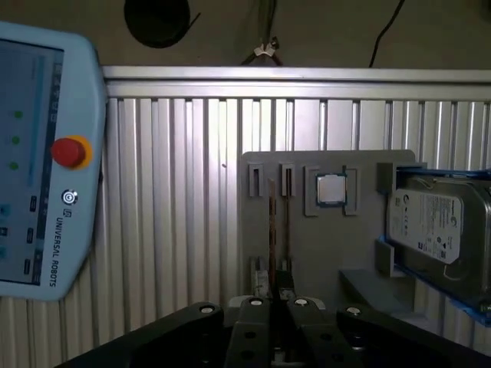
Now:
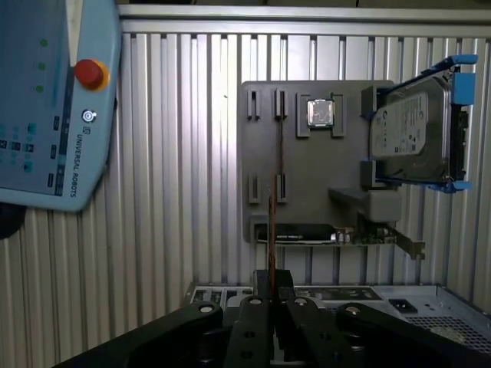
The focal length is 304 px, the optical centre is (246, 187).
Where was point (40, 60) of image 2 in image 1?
[14, 134]
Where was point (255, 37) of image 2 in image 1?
[258, 101]
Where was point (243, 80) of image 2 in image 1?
[244, 149]
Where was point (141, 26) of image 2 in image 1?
[129, 89]
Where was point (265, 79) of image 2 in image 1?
[268, 149]
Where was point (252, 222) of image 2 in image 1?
hidden
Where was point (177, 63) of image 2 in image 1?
[170, 130]
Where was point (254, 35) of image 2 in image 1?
[256, 99]
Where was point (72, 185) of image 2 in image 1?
[51, 274]
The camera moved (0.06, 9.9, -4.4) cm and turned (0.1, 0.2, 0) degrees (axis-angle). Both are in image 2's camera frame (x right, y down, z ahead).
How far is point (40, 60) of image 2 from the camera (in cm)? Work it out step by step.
Same point in image 1: (14, 134)
Lens distortion: small
Without the rotation = (14, 134) rotated by (-0.1, -0.2, 0) degrees = (12, 134)
Disparity in y = 134 - 60 = 74 px
Pixels from centre = 134 - 187 = -53 px
Depth = (focal length * move down - pixels from centre * move ahead) / disparity = (304 * 9.9 - (-53) * (-4.4)) / 74 = (3009.6 - 233.2) / 74 = 2776.4 / 74 = 37.5 cm
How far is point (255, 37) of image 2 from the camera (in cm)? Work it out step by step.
Same point in image 1: (258, 101)
Lens distortion: small
Without the rotation = (258, 101) rotated by (-0.1, -0.2, 0) degrees = (257, 102)
Disparity in y = 102 - 37 = 65 px
Pixels from centre = 102 - 187 = -85 px
Depth = (focal length * move down - pixels from centre * move ahead) / disparity = (304 * 9.9 - (-85) * (-4.4)) / 65 = (3009.6 - 374) / 65 = 2635.6 / 65 = 40.5 cm
